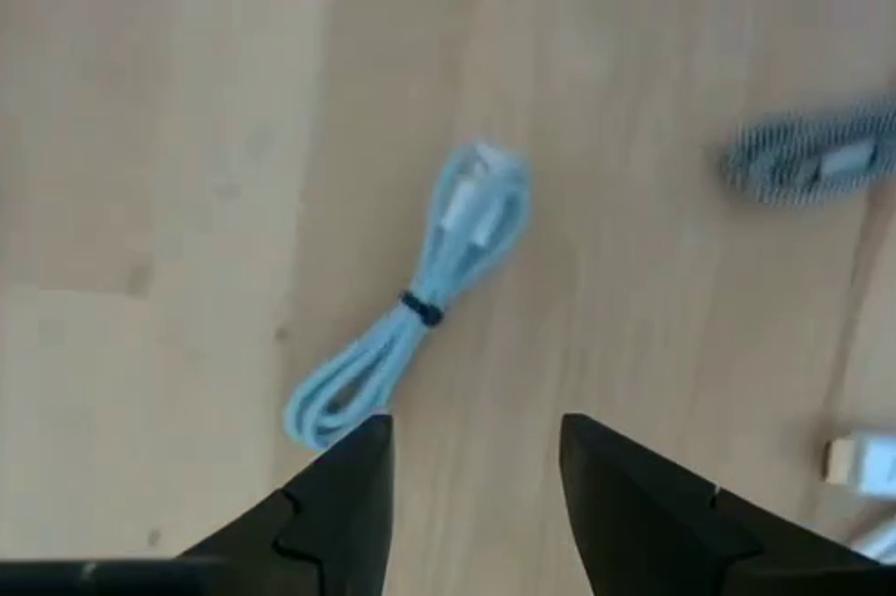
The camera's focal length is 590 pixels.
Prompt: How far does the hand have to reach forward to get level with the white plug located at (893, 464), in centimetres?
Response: Around 6.8 cm

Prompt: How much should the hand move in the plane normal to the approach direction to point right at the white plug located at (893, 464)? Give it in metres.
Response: Right 0.145 m / down 0.051 m

